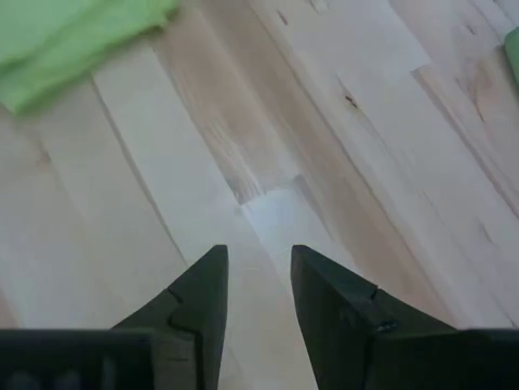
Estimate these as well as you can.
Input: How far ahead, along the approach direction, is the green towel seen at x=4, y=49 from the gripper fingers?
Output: 14.6cm
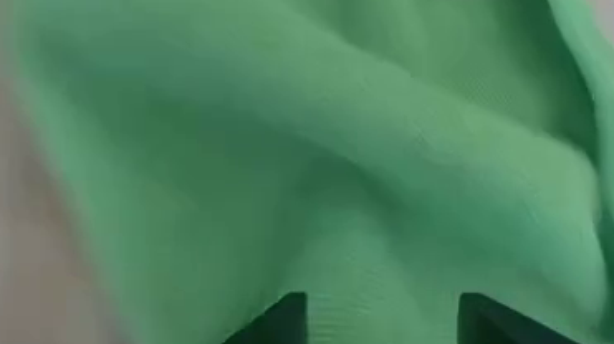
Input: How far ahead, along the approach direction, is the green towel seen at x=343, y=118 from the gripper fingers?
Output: 3.8cm
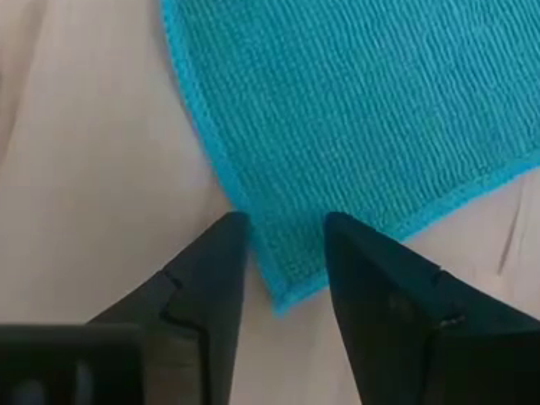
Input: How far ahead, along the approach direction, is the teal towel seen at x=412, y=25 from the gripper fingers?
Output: 0.7cm
